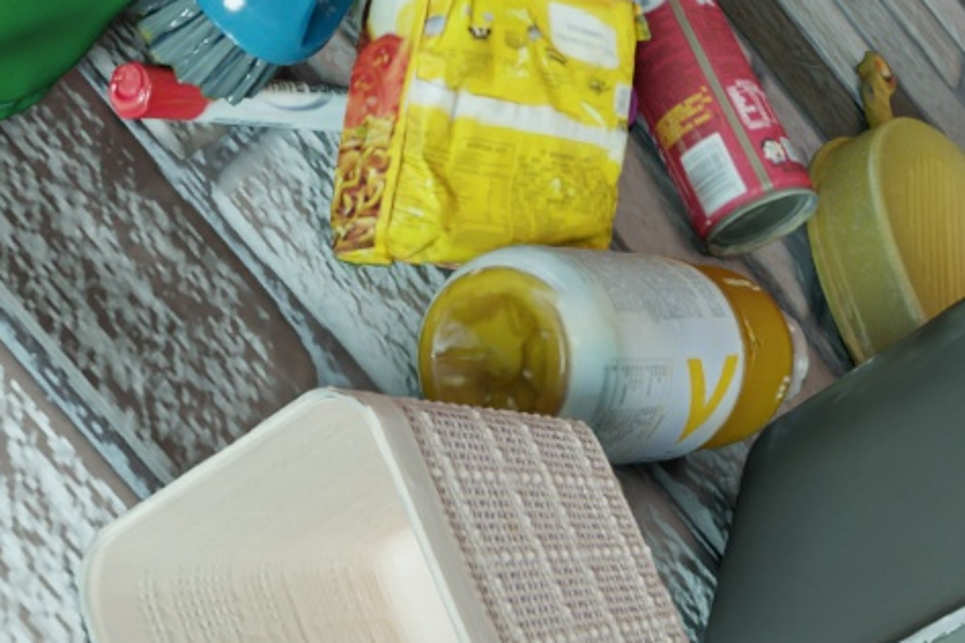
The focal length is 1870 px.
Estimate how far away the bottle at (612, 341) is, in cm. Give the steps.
Edge pixels: (420, 336), (807, 373)
Real size: about 12.8 cm
Apparent size = sqrt((807 - 420)^2 + (373 - 336)^2) = 389 px
Distance from the camera = focal length * real size / apparent size = 1870 * 12.8 / 389 = 61.5 cm
